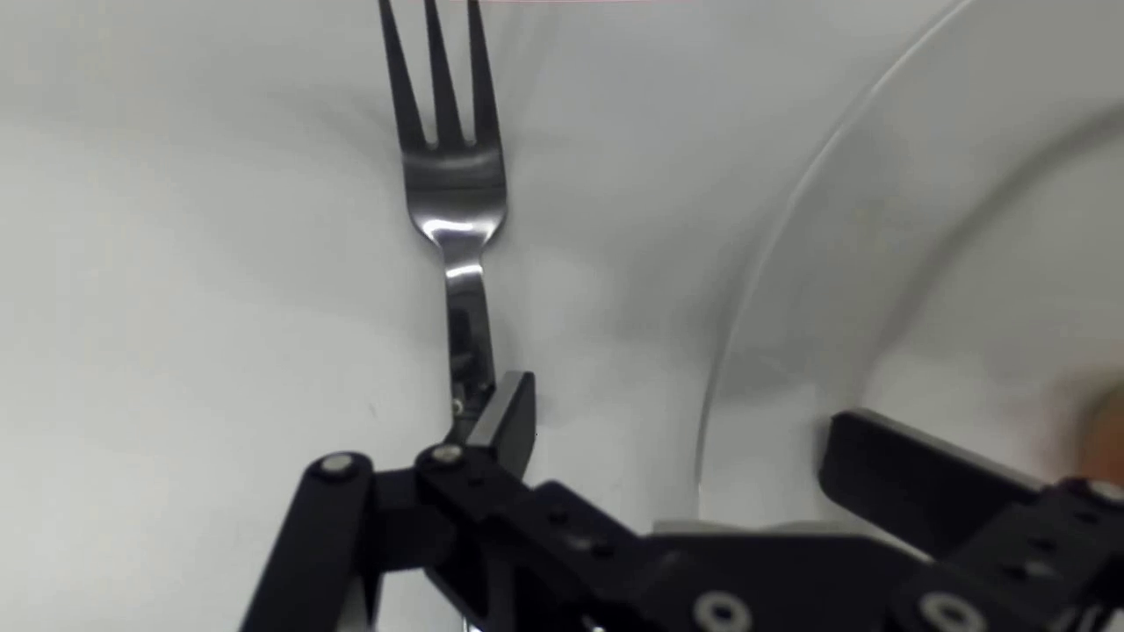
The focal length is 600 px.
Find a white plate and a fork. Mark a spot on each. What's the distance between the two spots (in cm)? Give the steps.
White plate: pixel (931, 312), depth: about 15.9 cm
Fork: pixel (454, 176), depth: about 14.9 cm
Offset in the image plane: about 12.9 cm
Depth offset = 15.9 - 14.9 = 1.0 cm
Total distance = sqrt(offset in the image plane^2 + depth offset^2) = sqrt(12.9^2 + 1.0^2) = 12.9 cm
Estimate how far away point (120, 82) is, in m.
0.150
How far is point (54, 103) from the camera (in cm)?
15.1
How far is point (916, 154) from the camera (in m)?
0.146
